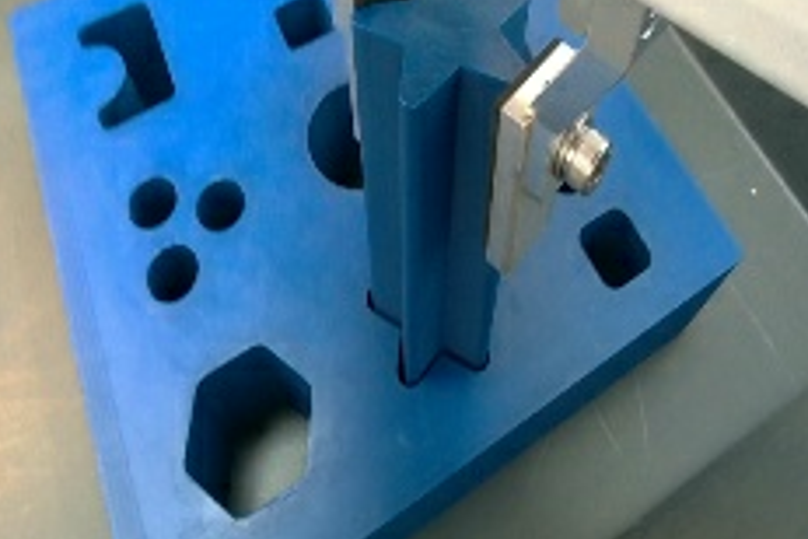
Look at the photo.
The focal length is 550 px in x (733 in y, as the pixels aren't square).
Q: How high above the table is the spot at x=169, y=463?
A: 5 centimetres
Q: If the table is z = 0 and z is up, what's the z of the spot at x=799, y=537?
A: 2 centimetres
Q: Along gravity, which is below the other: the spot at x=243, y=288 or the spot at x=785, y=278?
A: The spot at x=785, y=278
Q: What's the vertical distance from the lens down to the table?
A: 22 centimetres
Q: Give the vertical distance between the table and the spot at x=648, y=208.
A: 5 centimetres
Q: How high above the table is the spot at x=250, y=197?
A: 5 centimetres
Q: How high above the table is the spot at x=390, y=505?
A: 5 centimetres
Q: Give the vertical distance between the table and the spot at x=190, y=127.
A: 5 centimetres
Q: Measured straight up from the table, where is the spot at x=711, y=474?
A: 0 centimetres
